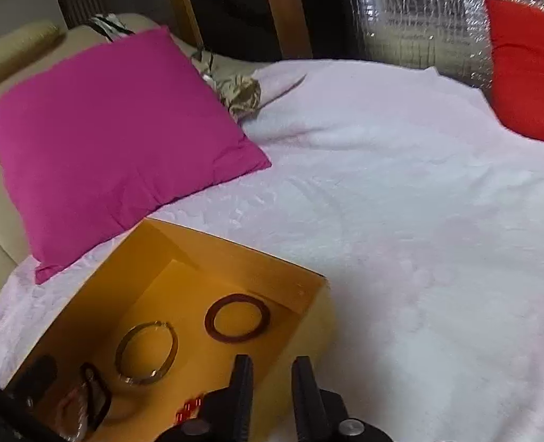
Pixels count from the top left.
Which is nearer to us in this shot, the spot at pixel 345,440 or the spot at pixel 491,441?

spot at pixel 345,440

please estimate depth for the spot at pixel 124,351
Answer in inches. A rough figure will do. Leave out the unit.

10

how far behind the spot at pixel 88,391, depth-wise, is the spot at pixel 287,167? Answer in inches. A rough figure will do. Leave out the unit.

10

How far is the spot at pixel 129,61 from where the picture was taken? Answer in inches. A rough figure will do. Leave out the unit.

18

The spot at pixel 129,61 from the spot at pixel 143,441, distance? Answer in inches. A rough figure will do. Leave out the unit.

21

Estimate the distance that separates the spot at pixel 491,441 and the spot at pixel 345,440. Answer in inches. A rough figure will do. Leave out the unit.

7

